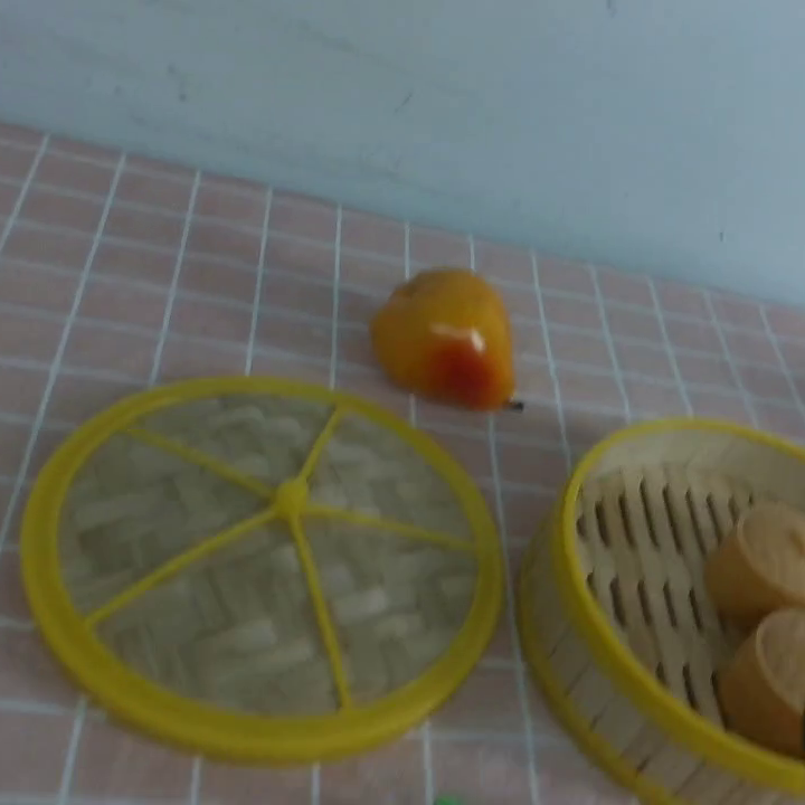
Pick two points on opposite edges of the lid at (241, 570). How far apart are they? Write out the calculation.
Physical span: about 21.9 cm
Edges: (25, 570), (502, 570)
Span in pixels = 502 - 25 = 477 px
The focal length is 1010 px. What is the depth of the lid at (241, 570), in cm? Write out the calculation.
Depth = focal length * physical span / span in pixels = 1010 * 21.9 / 477 = 46.4 cm
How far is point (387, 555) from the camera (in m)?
0.480
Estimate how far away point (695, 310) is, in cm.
78.2
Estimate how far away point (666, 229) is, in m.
0.783
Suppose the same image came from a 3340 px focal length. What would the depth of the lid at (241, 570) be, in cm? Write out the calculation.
Depth = focal length * physical span / span in pixels = 3340 * 21.9 / 477 = 153.3 cm
